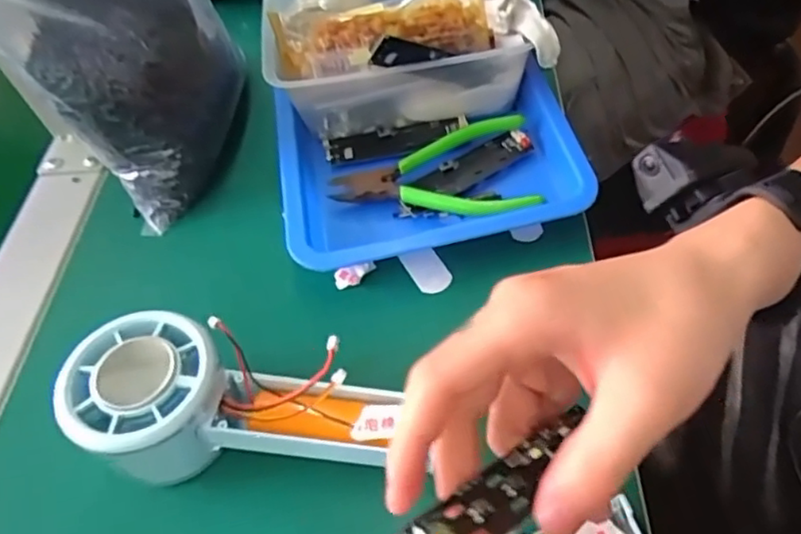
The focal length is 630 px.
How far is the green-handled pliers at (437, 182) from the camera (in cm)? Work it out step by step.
Edge pixels: (329, 194), (533, 146)
True size parallel to the image plane ≈ 12.5 cm
Size in the image = √((533 - 329)² + (194 - 146)²) = 210 px
Depth = focal length × true size / size in the image = 630 × 12.5 / 210 = 37.5 cm
